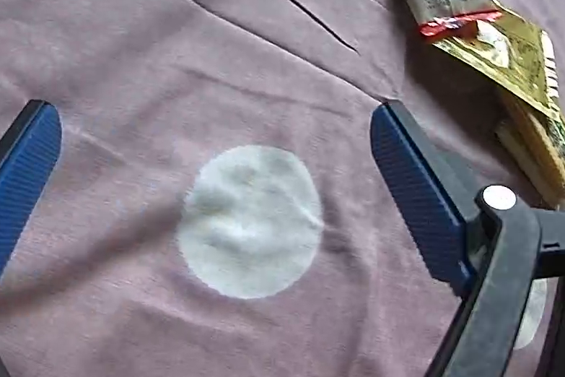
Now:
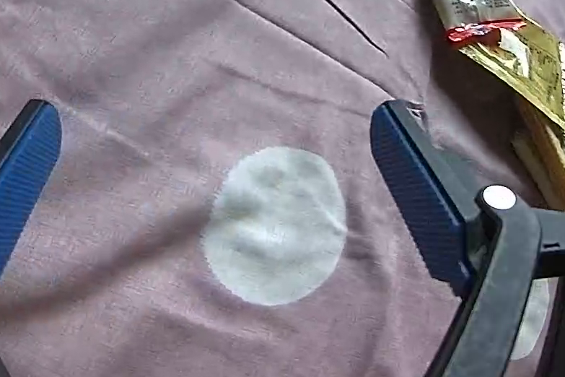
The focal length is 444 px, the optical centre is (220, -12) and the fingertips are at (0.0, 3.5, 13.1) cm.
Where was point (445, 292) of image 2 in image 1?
[439, 288]
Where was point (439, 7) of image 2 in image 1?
[410, 3]
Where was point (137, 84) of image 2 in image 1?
[108, 90]
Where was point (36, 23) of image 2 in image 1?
[13, 37]
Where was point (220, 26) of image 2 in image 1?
[187, 33]
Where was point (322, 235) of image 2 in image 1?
[297, 230]
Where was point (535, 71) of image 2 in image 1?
[516, 60]
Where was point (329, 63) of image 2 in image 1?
[298, 63]
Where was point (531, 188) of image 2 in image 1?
[520, 178]
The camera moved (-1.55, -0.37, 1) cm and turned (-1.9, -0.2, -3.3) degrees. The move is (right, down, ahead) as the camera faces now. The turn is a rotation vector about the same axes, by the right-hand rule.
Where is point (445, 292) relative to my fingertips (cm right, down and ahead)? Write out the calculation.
Match in image 1: (439, 288)
Lens distortion: too large to triangulate
Depth ≈ 16.9 cm
Right of the camera ≈ 11.8 cm
Down from the camera ≈ 15.9 cm
From the fingertips = (right, down, depth) - fingertips = (11.8, 15.9, 16.9) - (0.0, 3.5, 13.1) = (11.8, 12.4, 3.8) cm
Is that point where the fingertips would close? no
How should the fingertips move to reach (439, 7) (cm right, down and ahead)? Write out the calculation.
Match in image 1: (410, 3)
Lens distortion: too large to triangulate
Depth ≈ 25.1 cm
Right of the camera ≈ 13.5 cm
Down from the camera ≈ 1.2 cm
From the fingertips = (right, down, depth) - fingertips = (13.5, 1.2, 25.1) - (0.0, 3.5, 13.1) = (13.5, -2.3, 12.0) cm
Is that point where the fingertips would close? no
